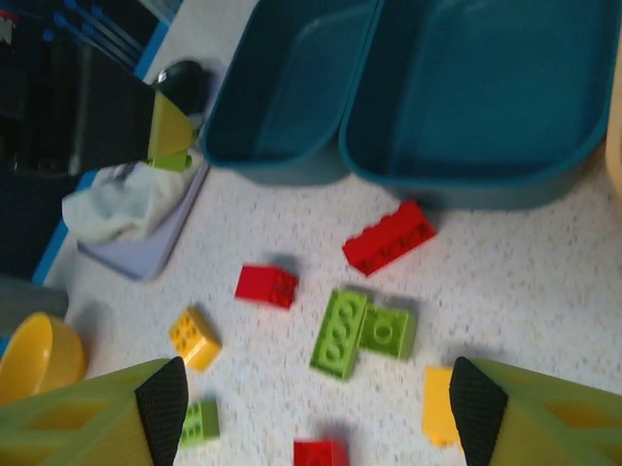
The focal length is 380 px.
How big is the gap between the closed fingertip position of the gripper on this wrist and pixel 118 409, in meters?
0.045

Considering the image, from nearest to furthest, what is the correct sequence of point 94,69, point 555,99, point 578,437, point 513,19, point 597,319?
point 578,437
point 94,69
point 597,319
point 555,99
point 513,19

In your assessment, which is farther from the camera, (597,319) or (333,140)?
(333,140)

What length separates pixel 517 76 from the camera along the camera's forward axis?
29.3 centimetres

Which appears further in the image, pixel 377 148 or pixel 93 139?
pixel 377 148

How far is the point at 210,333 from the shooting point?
1.197 feet

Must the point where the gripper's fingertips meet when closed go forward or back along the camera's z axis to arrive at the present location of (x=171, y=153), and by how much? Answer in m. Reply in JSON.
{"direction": "forward", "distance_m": 0.117}

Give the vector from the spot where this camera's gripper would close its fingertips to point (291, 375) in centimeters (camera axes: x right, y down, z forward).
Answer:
(-1.9, 7.7, 21.4)

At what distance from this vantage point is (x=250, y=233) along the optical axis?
391 mm

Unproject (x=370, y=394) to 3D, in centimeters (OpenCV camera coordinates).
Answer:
(4.1, 11.2, 26.8)

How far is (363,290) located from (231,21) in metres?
0.492

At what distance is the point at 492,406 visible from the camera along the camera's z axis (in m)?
0.074

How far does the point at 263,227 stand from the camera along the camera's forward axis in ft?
1.256

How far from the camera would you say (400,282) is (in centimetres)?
28.6

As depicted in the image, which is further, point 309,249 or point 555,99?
point 309,249

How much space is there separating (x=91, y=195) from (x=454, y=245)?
476 mm

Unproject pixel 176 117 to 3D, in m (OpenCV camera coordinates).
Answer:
(-0.075, -0.065, 0.208)

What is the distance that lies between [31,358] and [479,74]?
1.906ft

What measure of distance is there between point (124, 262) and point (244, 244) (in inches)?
7.98

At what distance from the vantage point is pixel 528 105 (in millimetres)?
279

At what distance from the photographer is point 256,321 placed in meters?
0.345

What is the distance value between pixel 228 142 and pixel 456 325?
0.918 feet

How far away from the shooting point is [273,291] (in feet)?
1.022

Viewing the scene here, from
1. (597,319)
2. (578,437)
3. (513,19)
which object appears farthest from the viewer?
(513,19)

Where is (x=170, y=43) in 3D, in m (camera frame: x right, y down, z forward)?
(-0.253, -0.346, 0.673)

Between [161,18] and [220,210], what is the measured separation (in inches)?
21.92

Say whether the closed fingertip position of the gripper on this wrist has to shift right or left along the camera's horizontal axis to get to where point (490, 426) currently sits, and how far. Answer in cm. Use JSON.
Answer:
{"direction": "right", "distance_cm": 3.4}
